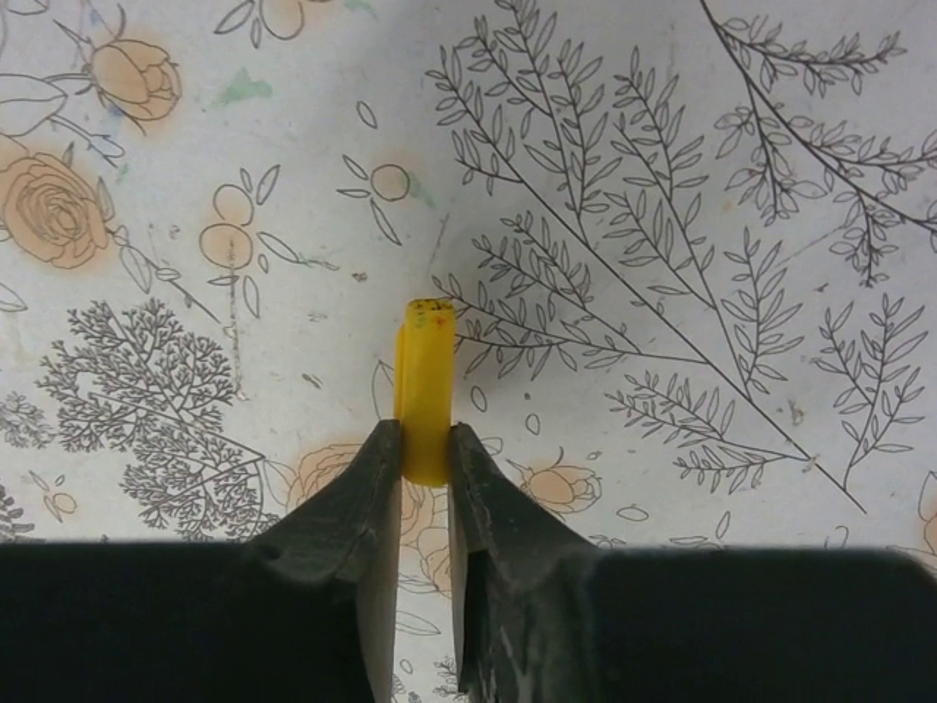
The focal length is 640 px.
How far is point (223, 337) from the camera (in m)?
0.16
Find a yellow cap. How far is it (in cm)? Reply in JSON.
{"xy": [429, 325], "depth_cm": 13.4}
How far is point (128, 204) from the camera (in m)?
0.15
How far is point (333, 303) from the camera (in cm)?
15.3
